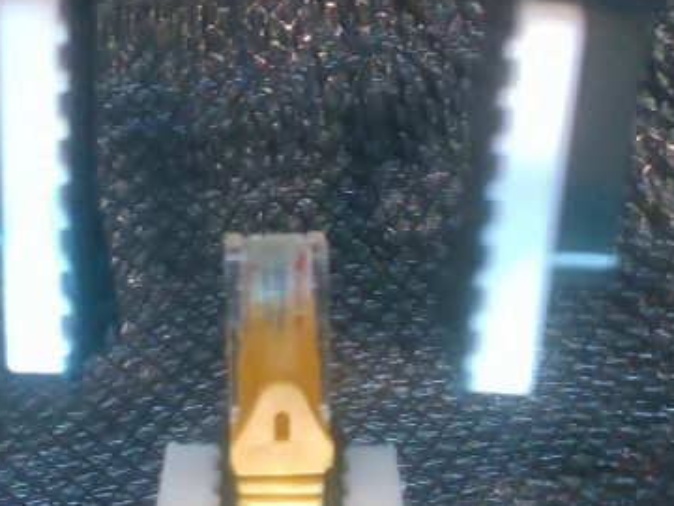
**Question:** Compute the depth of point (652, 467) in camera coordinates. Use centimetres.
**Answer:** 44.5 centimetres

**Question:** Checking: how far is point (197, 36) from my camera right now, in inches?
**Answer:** 18.4 inches

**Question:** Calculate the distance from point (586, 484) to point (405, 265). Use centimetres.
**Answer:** 10.8 centimetres

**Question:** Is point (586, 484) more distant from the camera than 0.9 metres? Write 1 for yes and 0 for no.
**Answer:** 0

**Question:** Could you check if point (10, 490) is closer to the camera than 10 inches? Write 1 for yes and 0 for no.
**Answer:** 0

